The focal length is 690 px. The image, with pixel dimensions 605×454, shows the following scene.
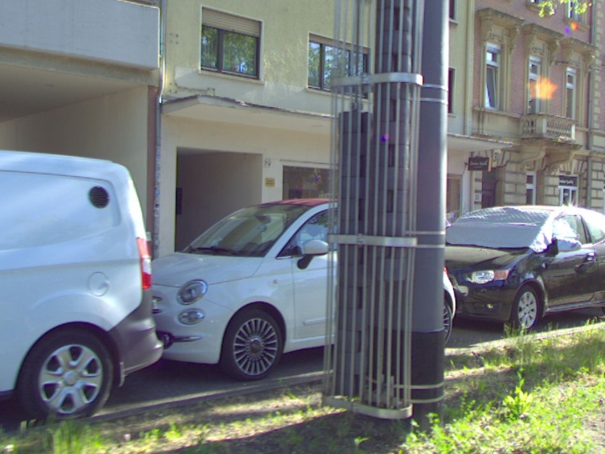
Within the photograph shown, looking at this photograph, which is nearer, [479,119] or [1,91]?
[1,91]

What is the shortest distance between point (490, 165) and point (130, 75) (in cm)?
1210

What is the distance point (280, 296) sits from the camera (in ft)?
18.8

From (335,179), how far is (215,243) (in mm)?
2264

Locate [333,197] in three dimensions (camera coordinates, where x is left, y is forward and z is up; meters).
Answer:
(-0.19, 4.28, 0.18)

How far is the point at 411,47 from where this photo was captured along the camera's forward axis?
157 inches

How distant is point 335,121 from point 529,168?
2168 cm

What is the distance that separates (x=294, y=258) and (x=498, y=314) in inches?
134

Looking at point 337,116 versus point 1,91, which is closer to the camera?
point 337,116

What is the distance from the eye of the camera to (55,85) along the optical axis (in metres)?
14.6

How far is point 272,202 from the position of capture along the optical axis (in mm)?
6668

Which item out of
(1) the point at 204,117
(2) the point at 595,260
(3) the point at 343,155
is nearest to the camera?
(3) the point at 343,155

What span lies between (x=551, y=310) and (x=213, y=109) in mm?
7801

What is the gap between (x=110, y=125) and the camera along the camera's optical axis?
15117 millimetres

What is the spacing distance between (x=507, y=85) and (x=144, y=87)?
1390 cm

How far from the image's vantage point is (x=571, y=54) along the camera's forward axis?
2604 centimetres

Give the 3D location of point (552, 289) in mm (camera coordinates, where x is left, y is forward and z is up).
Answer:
(-3032, 8723, -732)

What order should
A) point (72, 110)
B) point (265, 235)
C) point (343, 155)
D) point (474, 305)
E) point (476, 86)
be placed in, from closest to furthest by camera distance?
point (343, 155)
point (265, 235)
point (474, 305)
point (72, 110)
point (476, 86)

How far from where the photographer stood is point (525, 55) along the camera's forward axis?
79.2 ft

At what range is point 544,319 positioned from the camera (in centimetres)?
922

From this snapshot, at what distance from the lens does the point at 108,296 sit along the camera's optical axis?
434cm

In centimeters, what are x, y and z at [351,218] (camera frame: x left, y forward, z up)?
(-28, 412, 5)

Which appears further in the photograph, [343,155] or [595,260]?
[595,260]
